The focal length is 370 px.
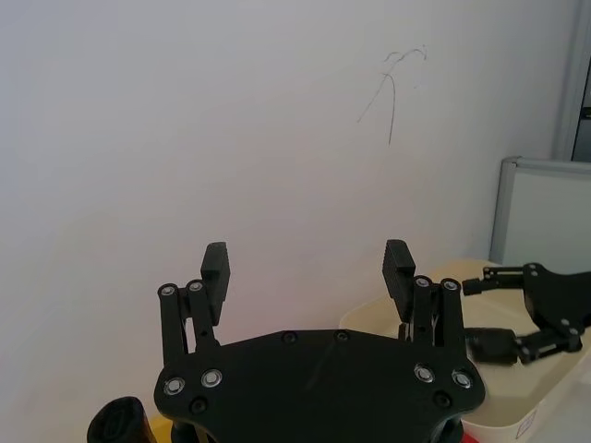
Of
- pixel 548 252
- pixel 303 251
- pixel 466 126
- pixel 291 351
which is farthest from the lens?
pixel 548 252

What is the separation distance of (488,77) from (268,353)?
2.641 feet

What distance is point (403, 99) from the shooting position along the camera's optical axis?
0.595 meters

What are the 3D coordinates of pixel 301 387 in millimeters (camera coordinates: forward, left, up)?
(99, -1, -44)

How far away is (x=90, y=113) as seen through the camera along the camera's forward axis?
0.345m

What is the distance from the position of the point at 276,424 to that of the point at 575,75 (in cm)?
116.1

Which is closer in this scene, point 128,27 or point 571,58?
point 128,27

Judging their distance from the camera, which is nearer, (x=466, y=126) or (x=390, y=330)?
(x=390, y=330)

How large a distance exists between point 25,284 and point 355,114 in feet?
1.505

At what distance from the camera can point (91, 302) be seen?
0.385m

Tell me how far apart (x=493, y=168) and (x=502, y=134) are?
77 millimetres

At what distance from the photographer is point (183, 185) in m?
0.414

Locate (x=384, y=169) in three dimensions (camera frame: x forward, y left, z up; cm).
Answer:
(60.5, -14.7, 9.4)

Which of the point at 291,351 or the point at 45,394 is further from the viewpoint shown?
the point at 45,394

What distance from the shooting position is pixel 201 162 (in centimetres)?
42.0

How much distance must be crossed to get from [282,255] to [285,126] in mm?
176

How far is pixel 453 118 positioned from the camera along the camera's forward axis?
68.6 cm

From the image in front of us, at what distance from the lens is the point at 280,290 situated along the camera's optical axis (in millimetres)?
532

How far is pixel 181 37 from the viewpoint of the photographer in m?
0.377

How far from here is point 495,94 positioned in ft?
2.463

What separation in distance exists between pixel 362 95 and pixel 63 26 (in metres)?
0.379

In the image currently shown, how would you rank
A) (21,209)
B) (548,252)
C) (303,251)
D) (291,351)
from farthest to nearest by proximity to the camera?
1. (548,252)
2. (303,251)
3. (21,209)
4. (291,351)

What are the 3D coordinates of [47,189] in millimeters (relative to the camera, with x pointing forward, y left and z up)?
(338, 233, 34)
